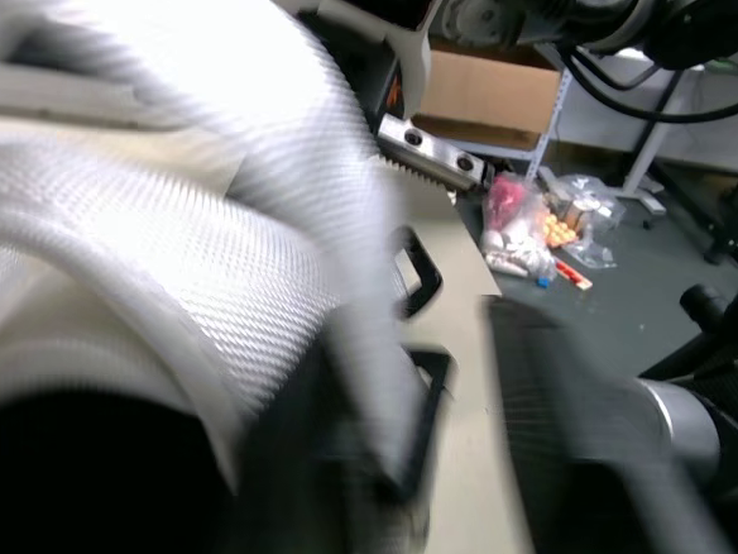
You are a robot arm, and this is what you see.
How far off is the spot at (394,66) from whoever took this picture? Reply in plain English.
The spot at (394,66) appears at a camera distance of 0.159 m.

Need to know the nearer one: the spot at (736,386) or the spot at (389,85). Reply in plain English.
Of the spot at (389,85) and the spot at (736,386), the one nearer the lens is the spot at (389,85).

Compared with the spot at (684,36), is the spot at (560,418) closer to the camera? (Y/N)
Y.

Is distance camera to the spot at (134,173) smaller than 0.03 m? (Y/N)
N.

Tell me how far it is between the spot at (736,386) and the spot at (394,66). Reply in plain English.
The 3D distance between the spot at (736,386) and the spot at (394,66) comes to 0.339 m.

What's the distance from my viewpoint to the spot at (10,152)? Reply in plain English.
Looking through the camera, the spot at (10,152) is about 0.066 m away.

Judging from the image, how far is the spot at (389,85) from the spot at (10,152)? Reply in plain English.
A straight line from the spot at (389,85) to the spot at (10,152) would be 0.113 m long.

